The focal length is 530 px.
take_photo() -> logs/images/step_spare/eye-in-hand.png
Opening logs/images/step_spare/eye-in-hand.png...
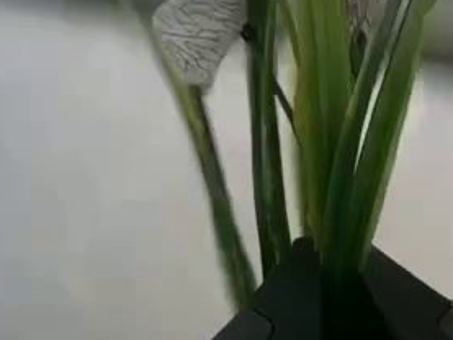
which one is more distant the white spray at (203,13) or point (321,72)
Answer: white spray at (203,13)
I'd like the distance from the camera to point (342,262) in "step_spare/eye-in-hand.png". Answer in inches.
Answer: 3.6
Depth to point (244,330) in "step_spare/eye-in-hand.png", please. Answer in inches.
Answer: 2.6
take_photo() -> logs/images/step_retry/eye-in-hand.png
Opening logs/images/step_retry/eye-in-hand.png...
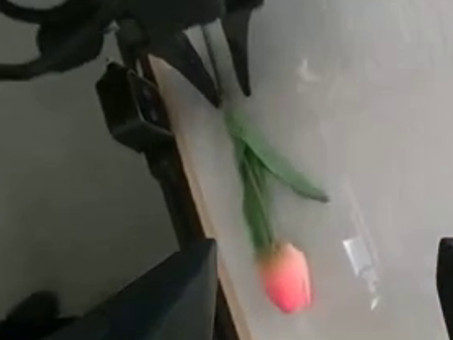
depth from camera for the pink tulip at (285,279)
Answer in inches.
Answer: 13.6
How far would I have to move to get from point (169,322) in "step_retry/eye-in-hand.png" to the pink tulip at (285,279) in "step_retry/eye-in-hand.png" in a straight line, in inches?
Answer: 11.0
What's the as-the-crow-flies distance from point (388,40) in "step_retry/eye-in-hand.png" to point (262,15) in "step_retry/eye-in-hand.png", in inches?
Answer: 3.9
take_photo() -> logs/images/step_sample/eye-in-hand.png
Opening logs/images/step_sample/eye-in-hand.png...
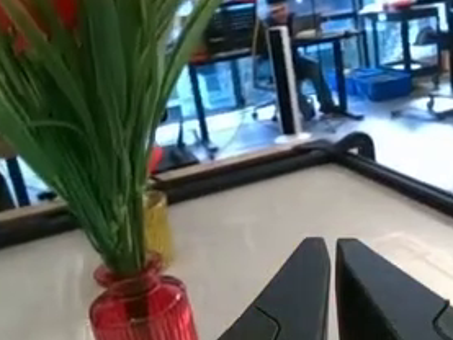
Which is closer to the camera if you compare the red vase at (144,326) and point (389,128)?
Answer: red vase at (144,326)
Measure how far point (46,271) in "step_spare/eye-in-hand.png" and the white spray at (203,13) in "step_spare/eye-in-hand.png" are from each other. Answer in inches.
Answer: 10.2
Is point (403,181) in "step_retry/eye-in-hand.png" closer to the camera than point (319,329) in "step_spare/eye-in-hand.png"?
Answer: Nope.
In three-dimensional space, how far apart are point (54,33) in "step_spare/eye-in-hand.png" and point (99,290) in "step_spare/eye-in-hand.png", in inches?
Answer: 9.3
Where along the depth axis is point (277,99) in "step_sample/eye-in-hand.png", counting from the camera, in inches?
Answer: 181.5
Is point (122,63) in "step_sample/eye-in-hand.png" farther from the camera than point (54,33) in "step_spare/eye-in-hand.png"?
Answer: Nope.
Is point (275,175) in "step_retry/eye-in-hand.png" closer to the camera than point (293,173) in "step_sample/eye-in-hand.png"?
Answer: Yep.
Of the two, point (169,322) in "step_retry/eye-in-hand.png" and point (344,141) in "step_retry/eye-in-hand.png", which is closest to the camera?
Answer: point (169,322) in "step_retry/eye-in-hand.png"
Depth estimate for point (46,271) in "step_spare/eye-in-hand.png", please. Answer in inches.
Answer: 13.6
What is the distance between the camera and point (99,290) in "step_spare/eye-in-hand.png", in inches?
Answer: 13.0
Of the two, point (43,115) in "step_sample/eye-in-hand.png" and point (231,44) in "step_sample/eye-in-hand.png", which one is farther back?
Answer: point (231,44) in "step_sample/eye-in-hand.png"
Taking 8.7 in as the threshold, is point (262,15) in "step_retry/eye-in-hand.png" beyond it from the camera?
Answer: Yep.
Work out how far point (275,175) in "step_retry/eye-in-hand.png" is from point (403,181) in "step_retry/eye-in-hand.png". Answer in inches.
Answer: 3.5
